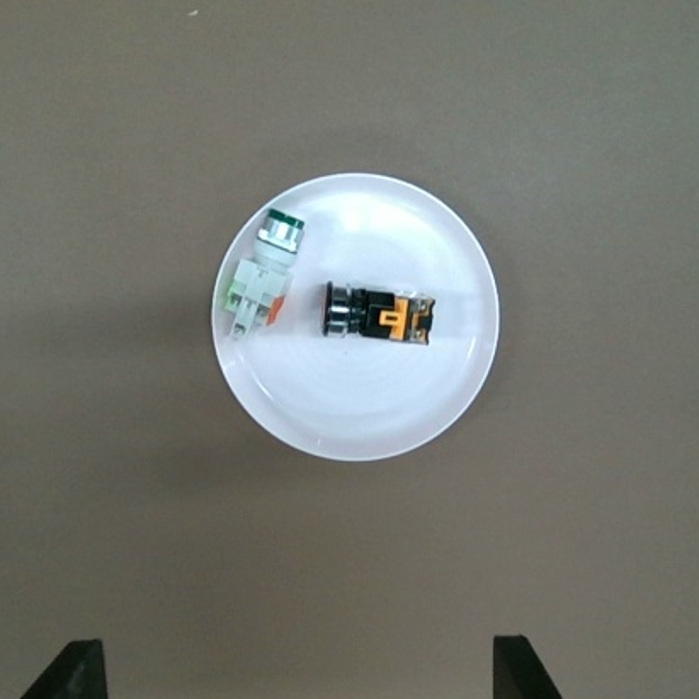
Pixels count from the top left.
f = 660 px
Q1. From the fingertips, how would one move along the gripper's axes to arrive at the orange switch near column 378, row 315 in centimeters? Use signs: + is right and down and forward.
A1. [+3.5, -8.9, +24.7]

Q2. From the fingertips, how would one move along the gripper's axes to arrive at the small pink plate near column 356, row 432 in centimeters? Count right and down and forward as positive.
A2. [+2.3, -1.1, +29.2]

